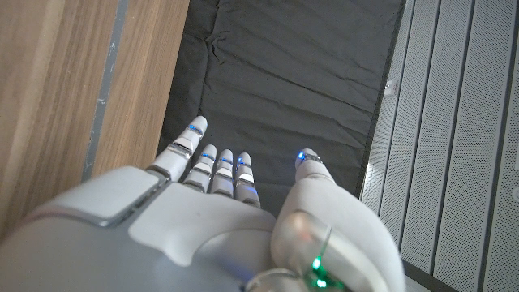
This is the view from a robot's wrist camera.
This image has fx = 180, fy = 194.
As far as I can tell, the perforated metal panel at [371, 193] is 61.2 in from the camera.
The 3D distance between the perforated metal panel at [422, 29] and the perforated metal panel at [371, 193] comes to 49.6 in.
